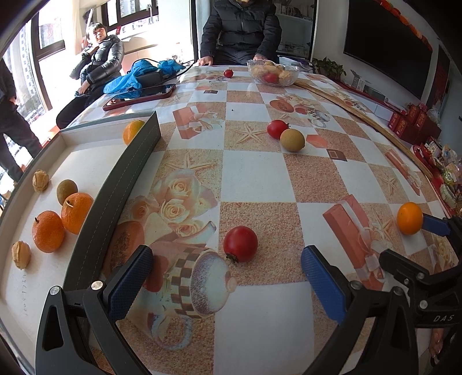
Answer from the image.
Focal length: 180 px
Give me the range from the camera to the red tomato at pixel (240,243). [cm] In camera coordinates, the red tomato at pixel (240,243) has a depth of 10.1cm.
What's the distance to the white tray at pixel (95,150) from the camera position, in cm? The white tray at pixel (95,150) has a depth from the camera of 18.8cm.
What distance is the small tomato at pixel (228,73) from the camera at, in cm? The depth of the small tomato at pixel (228,73) is 35.3cm.
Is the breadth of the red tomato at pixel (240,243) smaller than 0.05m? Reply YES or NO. YES
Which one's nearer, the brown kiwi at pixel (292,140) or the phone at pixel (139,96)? In the comparison between the brown kiwi at pixel (292,140) and the phone at pixel (139,96), the closer to the camera is the brown kiwi.
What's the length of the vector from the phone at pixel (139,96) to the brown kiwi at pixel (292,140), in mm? Measured point to point, the phone at pixel (139,96) and the brown kiwi at pixel (292,140) are 311mm apart.
